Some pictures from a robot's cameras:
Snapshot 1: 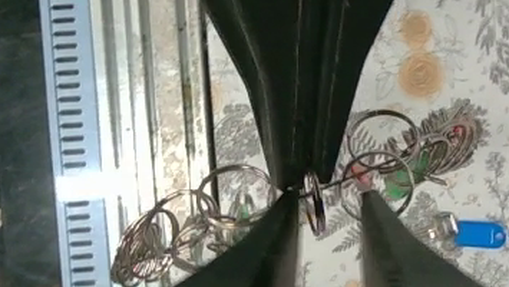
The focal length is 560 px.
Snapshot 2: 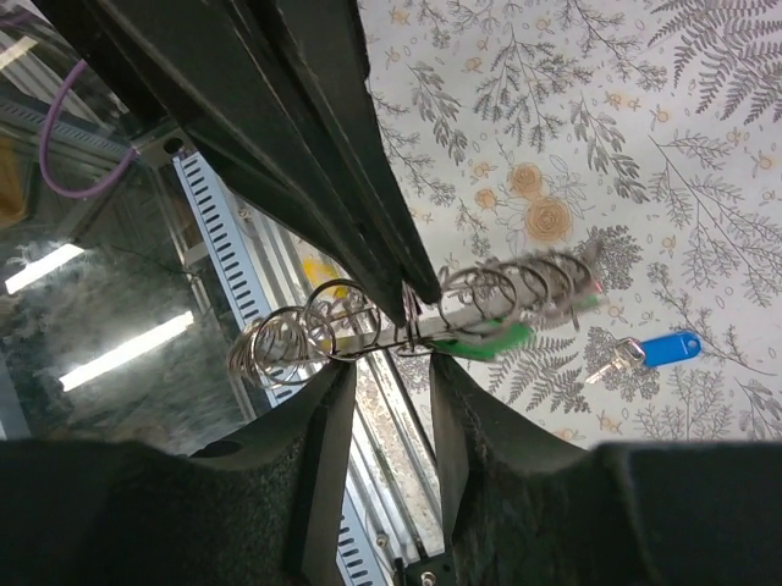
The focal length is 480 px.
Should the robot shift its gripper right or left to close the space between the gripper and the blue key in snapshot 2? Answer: right
